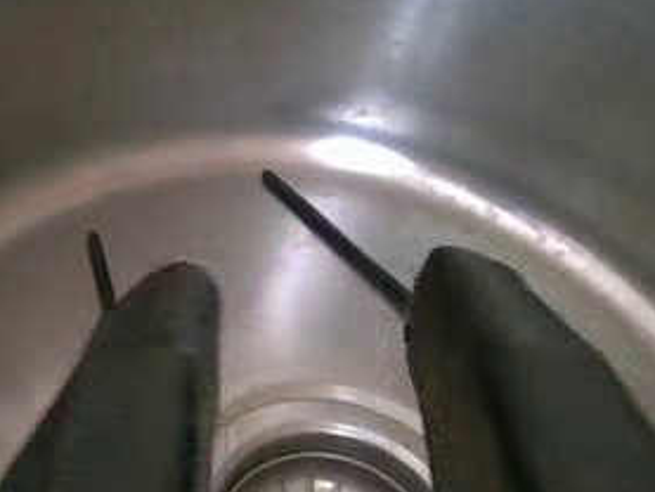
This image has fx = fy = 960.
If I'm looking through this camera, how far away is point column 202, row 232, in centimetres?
Close to 38.9 cm.
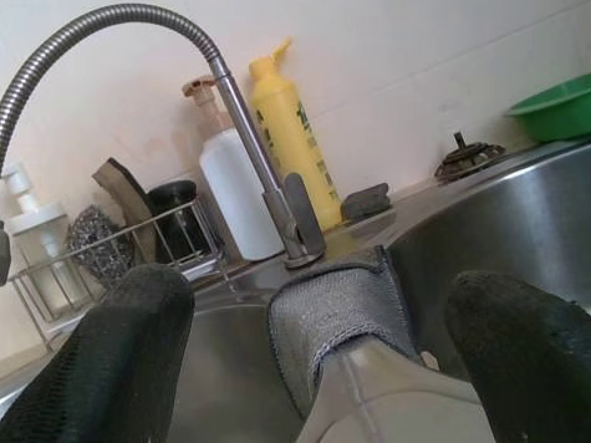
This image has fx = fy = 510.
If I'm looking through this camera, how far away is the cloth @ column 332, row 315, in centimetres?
Close to 31.5 cm.
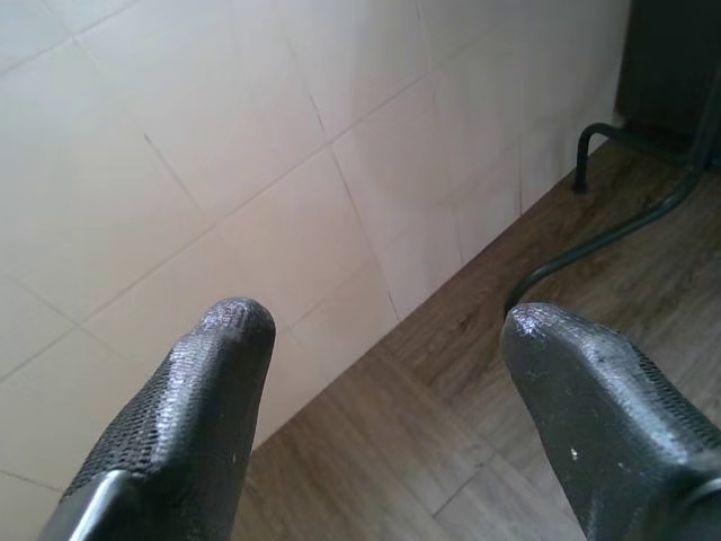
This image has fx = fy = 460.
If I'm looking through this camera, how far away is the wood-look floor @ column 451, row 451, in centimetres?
Close to 77.0 cm.
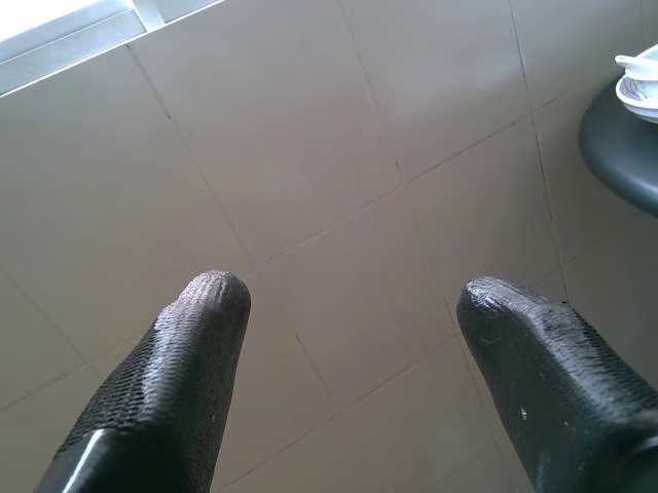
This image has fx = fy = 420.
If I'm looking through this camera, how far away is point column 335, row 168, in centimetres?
Close to 44.6 cm.
